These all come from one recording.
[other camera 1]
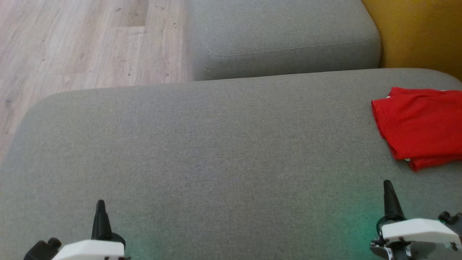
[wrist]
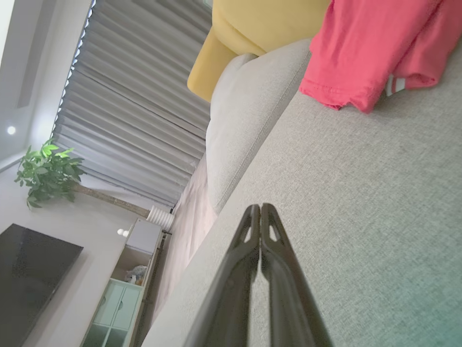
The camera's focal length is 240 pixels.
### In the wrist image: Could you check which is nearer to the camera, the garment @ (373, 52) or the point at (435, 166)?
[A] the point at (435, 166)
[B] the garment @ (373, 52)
A

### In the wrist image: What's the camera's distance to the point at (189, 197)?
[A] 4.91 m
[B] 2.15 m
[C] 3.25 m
C

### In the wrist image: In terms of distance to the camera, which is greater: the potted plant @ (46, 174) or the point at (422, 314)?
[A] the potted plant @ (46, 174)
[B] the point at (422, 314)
A

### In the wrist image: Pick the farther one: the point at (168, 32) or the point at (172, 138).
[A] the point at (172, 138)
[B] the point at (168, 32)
A

